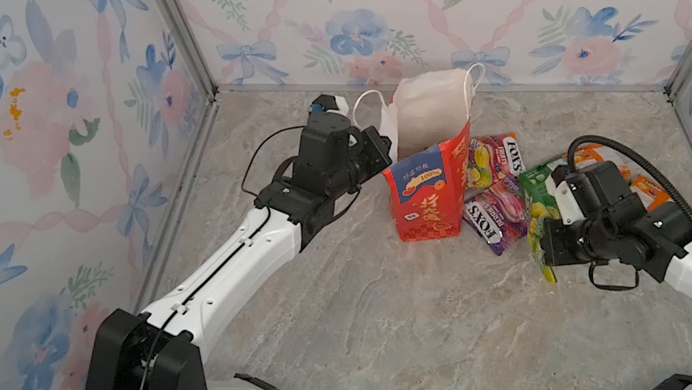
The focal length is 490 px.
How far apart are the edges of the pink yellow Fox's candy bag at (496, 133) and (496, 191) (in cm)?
13.6
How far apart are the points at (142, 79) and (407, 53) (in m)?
0.580
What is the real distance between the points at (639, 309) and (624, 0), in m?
0.648
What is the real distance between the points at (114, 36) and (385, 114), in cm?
52.5
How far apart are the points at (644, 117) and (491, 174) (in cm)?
43.9
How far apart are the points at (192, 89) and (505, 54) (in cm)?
78.1
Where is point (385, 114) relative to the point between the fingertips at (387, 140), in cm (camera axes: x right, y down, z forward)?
-0.3, -4.4, 1.6
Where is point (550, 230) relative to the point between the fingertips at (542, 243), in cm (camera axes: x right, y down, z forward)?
-1.5, -4.1, -10.1
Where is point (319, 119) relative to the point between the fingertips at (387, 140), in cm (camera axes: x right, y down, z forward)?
-7.9, -2.7, -18.9
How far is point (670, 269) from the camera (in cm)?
53.5
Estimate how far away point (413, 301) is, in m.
0.890
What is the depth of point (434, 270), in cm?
93.1
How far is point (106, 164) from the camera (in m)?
0.901
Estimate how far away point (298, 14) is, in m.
1.105
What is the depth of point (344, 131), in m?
0.622
